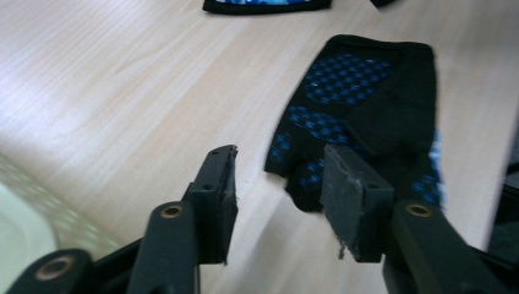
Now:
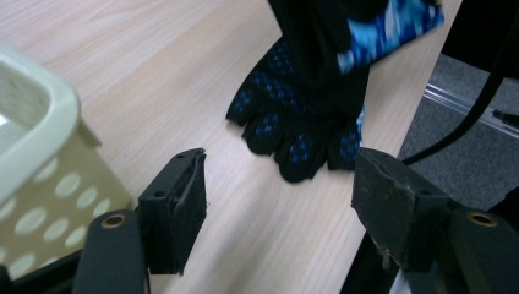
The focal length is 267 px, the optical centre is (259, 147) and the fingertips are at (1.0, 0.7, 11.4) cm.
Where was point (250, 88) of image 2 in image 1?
[287, 130]
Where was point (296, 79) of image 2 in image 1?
[343, 106]
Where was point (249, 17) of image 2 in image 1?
[277, 35]
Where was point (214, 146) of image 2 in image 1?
[255, 202]
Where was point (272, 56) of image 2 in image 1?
[309, 83]
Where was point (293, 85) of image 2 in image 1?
[339, 116]
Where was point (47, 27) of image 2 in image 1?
[78, 88]
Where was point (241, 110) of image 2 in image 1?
[281, 159]
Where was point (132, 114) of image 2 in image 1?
[163, 173]
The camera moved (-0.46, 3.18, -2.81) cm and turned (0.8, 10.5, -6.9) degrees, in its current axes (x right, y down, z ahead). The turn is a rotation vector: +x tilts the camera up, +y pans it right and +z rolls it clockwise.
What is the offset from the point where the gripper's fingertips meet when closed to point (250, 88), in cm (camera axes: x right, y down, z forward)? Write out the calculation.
In image 1: (287, 130)
Lens distortion: small
Corrected for the turn = (287, 130) rotated by (-0.8, -10.5, 6.9) degrees = (240, 134)
Parallax in y = 134 - 88 = 46 px
Pixels from centre = 134 - 147 = -13 px
Depth = (focal length * move down - pixels from centre * move ahead) / parallax = (267 * 3.18 - (-13) * (-2.81)) / 46 = (849.06 - 36.53) / 46 = 812.53 / 46 = 17.7 cm
Right of the camera = (x - centre x) * depth / focal length = (250 - 259) * 17.7 / 267 = -0.6 cm
Down from the camera = (y - centre y) * depth / focal length = (88 - 147) * 17.7 / 267 = -3.9 cm
From the fingertips = (right, down, depth) - fingertips = (-0.6, -3.9, 17.7) - (1.0, 0.7, 11.4) = (-1.6, -4.6, 6.3) cm
If I closed now, would that point be between the fingertips? no
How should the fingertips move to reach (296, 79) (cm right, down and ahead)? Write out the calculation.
In image 1: (343, 106)
Lens distortion: small
Corrected for the turn = (343, 106) rotated by (-0.8, -10.5, 6.9) degrees = (295, 118)
Parallax in y = 118 - 79 = 39 px
Pixels from centre = 118 - 147 = -29 px
Depth = (focal length * move down - pixels from centre * move ahead) / parallax = (267 * 3.18 - (-29) * (-2.81)) / 39 = (849.06 - 81.49) / 39 = 767.57 / 39 = 19.7 cm
Right of the camera = (x - centre x) * depth / focal length = (296 - 259) * 19.7 / 267 = 2.7 cm
Down from the camera = (y - centre y) * depth / focal length = (79 - 147) * 19.7 / 267 = -5.0 cm
From the fingertips = (right, down, depth) - fingertips = (2.7, -5.0, 19.7) - (1.0, 0.7, 11.4) = (1.7, -5.7, 8.3) cm
If I closed now, would that point be between the fingertips? no
